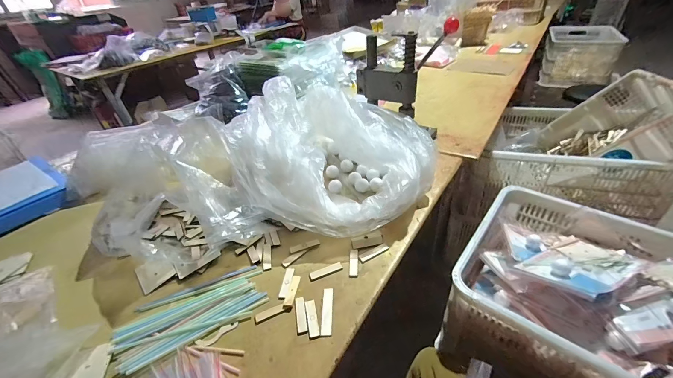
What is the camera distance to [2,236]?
0.732 metres

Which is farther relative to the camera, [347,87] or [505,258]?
[347,87]

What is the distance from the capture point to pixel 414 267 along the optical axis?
1.206 m

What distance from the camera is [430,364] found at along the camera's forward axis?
1.978 feet

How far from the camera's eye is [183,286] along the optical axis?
53.2cm

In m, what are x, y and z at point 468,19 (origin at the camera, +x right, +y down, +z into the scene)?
(0.775, -0.995, 1.687)

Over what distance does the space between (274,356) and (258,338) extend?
42mm

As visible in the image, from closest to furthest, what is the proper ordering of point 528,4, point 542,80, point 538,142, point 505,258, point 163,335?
point 163,335 < point 505,258 < point 538,142 < point 528,4 < point 542,80

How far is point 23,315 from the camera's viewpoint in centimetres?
48.7

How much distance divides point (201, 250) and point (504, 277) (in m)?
0.652

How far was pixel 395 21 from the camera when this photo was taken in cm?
194.4

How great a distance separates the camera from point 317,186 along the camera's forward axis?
0.572 metres

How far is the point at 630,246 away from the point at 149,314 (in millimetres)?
1024

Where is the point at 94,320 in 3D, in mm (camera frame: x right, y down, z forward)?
(-408, 222, 484)

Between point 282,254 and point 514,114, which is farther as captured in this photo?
point 514,114

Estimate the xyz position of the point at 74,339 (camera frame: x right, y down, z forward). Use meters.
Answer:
(-0.408, 0.234, 0.448)

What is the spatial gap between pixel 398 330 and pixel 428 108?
887 millimetres

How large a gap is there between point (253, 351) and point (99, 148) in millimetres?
761

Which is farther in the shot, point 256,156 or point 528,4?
point 528,4

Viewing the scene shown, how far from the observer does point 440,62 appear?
1.492 metres

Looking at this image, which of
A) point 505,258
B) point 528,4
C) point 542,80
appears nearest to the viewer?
point 505,258

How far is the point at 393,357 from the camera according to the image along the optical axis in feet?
3.544

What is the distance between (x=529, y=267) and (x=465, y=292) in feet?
0.575
